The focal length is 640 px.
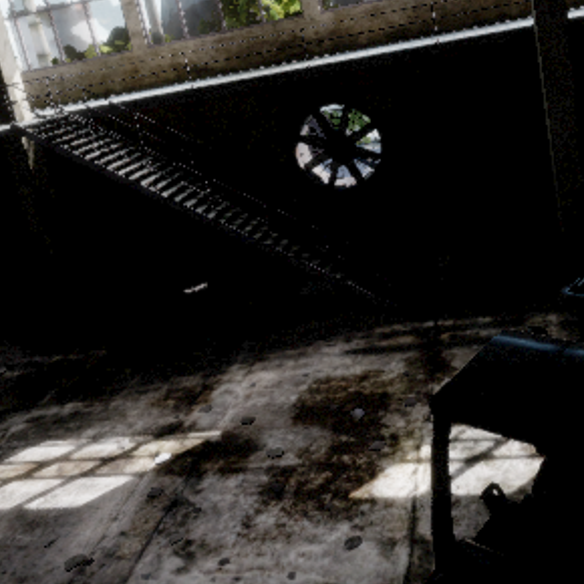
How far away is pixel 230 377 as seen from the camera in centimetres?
1002

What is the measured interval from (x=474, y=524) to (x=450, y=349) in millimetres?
3187

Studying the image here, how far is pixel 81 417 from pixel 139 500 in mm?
2463

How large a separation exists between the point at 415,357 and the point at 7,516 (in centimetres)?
528

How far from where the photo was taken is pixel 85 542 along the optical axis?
7.57 meters

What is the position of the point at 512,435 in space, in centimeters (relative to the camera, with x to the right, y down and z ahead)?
(124, 77, 372)

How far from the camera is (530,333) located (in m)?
4.64

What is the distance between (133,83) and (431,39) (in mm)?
7014

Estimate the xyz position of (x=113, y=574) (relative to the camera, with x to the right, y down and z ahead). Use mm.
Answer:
(-1658, 2601, 7045)

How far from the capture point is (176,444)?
8804 millimetres

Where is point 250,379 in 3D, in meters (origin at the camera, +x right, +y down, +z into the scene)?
(-0.55, 1.16, 9.82)

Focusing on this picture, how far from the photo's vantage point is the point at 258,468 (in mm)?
7943

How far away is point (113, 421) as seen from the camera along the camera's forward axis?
968 centimetres

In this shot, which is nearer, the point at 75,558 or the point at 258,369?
the point at 75,558

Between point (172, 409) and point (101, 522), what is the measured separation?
202cm

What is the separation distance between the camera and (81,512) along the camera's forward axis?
8048 millimetres

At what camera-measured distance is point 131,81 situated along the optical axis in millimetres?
14559

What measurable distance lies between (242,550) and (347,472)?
133cm

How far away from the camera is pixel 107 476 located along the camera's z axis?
337 inches
